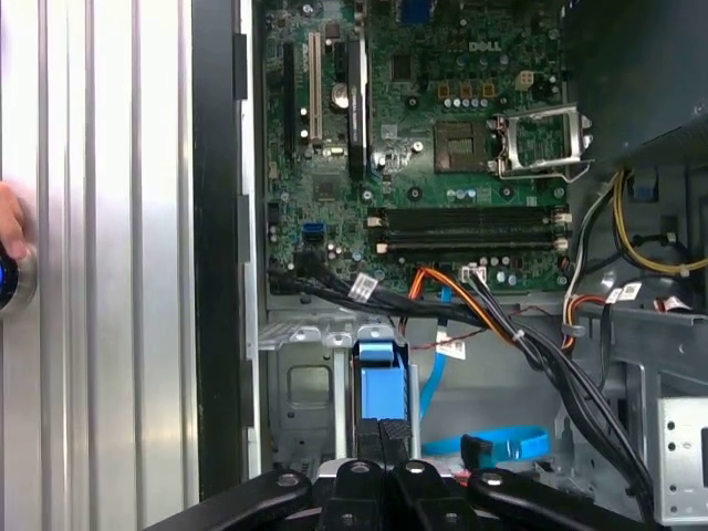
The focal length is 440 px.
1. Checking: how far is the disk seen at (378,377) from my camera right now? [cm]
It's about 21.2 centimetres away.
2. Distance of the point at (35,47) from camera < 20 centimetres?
No
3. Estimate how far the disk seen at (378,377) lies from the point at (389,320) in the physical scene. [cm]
About 9.3 centimetres, straight-line.
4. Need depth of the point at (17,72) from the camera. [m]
Roughly 0.371 metres from the viewpoint.
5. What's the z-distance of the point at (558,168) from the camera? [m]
The depth is 0.344 metres.
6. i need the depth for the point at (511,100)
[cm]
I'd estimate 35.6 centimetres.
